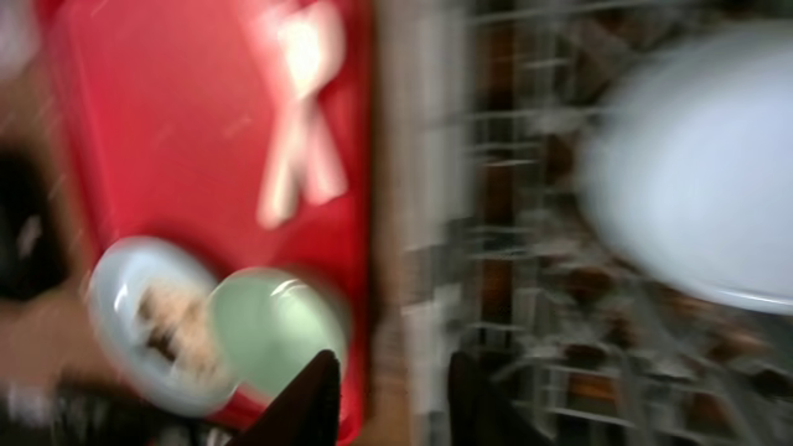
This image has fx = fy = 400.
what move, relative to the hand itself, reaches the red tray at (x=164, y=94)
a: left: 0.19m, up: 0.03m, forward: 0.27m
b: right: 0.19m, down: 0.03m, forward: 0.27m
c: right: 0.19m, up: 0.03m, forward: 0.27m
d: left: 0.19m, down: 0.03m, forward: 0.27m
a: left: 0.19m, up: 0.03m, forward: 0.27m
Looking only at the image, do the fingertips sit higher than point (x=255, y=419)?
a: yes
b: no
a: yes
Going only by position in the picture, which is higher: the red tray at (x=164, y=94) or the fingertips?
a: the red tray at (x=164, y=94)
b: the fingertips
a: the red tray at (x=164, y=94)
